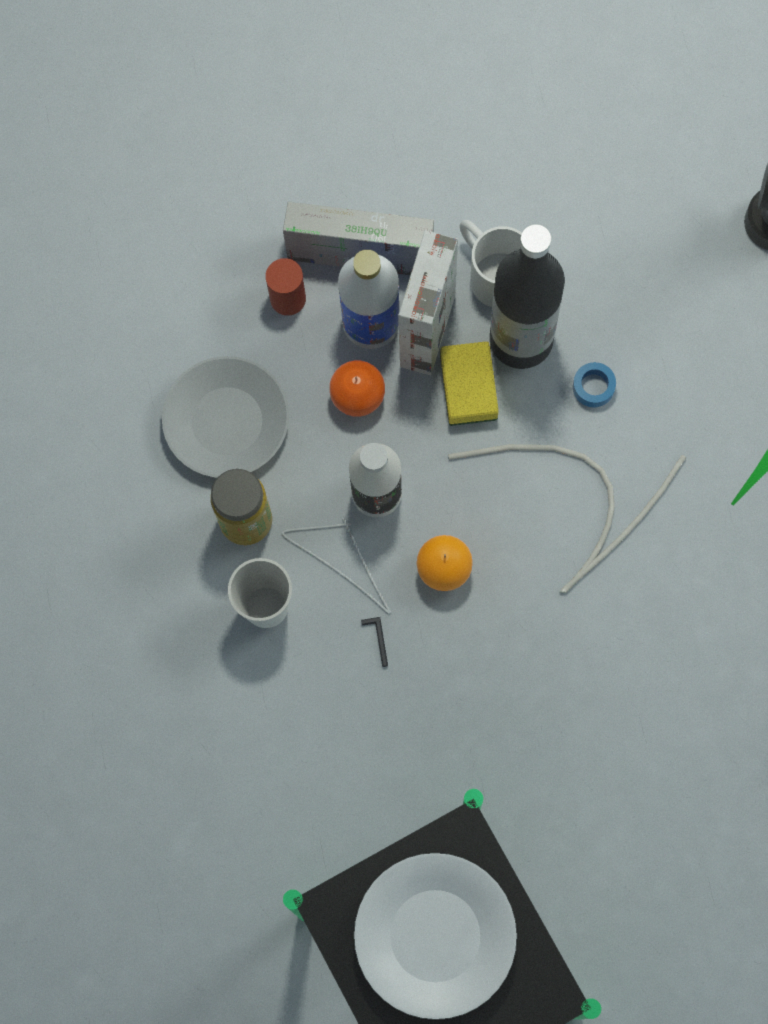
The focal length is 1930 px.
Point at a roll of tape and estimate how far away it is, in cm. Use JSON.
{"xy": [601, 372], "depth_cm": 225.5}
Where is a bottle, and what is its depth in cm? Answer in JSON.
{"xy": [369, 300], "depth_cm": 214.9}
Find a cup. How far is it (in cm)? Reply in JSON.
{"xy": [260, 592], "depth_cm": 220.5}
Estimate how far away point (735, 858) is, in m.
2.12
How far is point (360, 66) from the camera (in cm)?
237.8
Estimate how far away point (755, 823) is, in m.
2.13
